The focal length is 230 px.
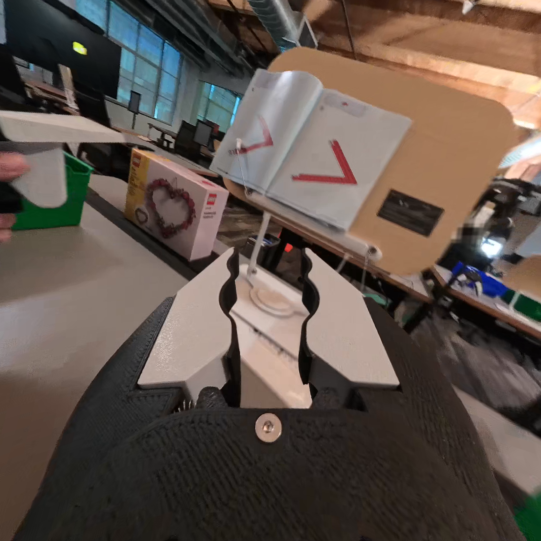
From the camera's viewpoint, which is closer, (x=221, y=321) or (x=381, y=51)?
(x=221, y=321)

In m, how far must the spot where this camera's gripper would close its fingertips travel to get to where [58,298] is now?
0.260

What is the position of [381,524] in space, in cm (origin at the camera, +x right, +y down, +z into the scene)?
(1.9, 4.3, 3.8)

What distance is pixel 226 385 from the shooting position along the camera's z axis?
9.35 inches

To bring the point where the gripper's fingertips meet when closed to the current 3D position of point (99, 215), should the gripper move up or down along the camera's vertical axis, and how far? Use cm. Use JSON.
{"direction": "up", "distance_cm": 9.6}

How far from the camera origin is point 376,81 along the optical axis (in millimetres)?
303

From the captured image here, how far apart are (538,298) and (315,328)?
185.0 cm

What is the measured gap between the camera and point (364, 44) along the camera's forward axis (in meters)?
3.513

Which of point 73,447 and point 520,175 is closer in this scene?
point 73,447

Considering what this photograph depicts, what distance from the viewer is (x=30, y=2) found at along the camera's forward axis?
140.02 inches

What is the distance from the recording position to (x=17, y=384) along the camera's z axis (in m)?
0.175

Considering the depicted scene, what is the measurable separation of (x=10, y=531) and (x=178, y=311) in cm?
16.3

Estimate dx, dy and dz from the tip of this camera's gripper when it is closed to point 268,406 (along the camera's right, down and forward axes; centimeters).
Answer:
(-0.2, 15.5, 8.3)

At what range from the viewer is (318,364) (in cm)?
6.9

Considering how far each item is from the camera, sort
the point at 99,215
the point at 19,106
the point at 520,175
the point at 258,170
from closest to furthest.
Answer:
the point at 258,170 < the point at 99,215 < the point at 19,106 < the point at 520,175

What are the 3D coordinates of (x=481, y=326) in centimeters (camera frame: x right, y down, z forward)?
(119.5, 31.4, 128.3)

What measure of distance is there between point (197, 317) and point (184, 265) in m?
0.351

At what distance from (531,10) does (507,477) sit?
179.41 inches

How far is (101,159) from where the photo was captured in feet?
6.609

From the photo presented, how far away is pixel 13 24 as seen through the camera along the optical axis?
3546mm

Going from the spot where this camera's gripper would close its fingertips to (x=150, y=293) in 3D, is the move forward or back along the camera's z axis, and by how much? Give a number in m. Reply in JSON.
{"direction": "forward", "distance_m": 0.162}

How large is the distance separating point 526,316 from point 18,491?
6.815 ft

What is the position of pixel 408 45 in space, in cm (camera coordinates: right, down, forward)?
(196.6, -321.7, 324.1)

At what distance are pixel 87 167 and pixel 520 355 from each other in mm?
4940

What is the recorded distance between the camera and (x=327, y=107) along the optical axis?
1.025 ft

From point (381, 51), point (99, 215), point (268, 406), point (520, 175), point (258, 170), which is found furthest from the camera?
point (520, 175)
